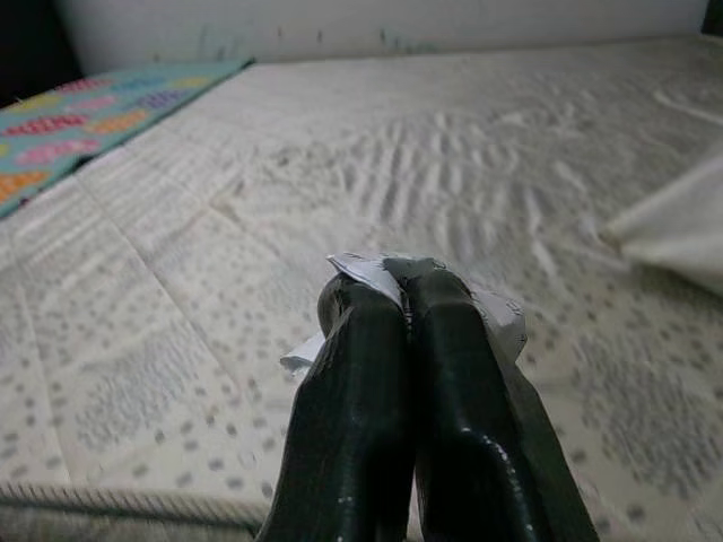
Where along the depth axis is the point at (555, 125), counting from the camera (centimetres)? Round it.
It's 70 centimetres away.
How far off is the point at (646, 465) from whoever took this picture (centimetres)? Round it.
Estimated at 23 centimetres.
So how far is the point at (697, 348) from the point at (674, 270) (centimetres)? Round it.
Close to 6 centimetres.
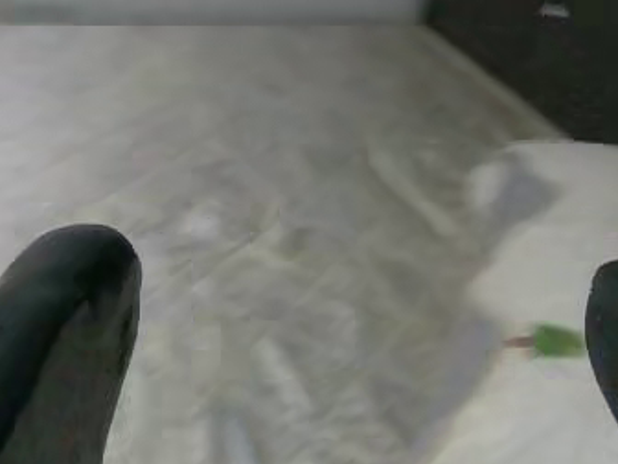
Where along the depth axis is the pillow at pixel (560, 457), counting from the camera (centimetres)? Round it.
It's 46 centimetres away.
How far off is the point at (124, 352) from whoever took this picture (centimetres)? Round it.
Estimated at 10 centimetres.
So how far is the point at (124, 352) from the pillow at pixel (560, 457) (centimetres)? Round it.
Close to 42 centimetres.
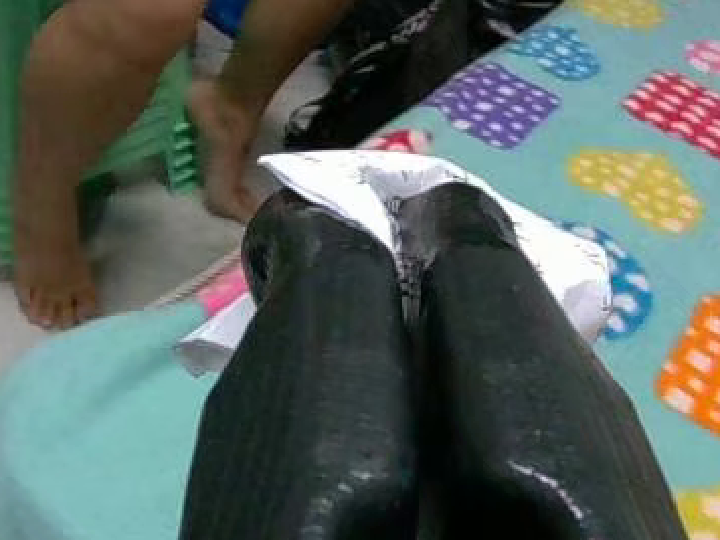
Where along the depth axis is the point at (536, 55), counting from the camera (centimetres)? Round it.
It's 91 centimetres away.
How far off is the crumpled white paper at pixel (363, 187) from whoever took this picture (centimetres)? Round it.
Estimated at 9 centimetres.
So how far is the point at (450, 98) from the crumpled white paper at pixel (363, 187) (centimetres)? Round it.
Close to 74 centimetres.
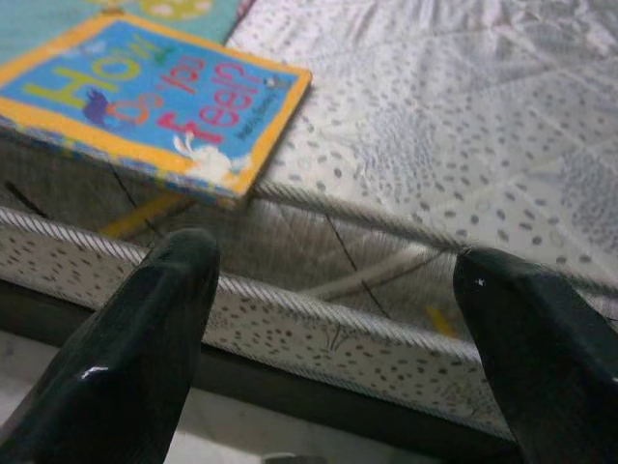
Where along the depth axis is the point at (161, 431), counting from the camera (centimetres)? Round it.
It's 7 centimetres away.
How far off is the book at pixel (145, 105) from whoever took this picture (centimetres)? Round it.
Estimated at 26 centimetres.
So how far is the point at (233, 310) from the book at pixel (145, 105) (centimetres)? Round it.
Close to 16 centimetres.
